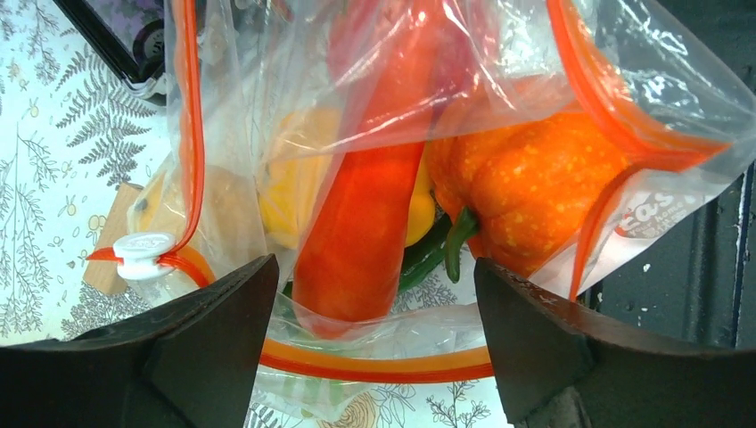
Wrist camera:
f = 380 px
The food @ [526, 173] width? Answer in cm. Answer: about 5.9 cm
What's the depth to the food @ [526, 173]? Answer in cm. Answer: about 12.3 cm
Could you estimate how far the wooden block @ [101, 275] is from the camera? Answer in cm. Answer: about 26.2 cm
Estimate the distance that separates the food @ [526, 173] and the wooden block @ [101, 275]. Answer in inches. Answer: about 11.1 in
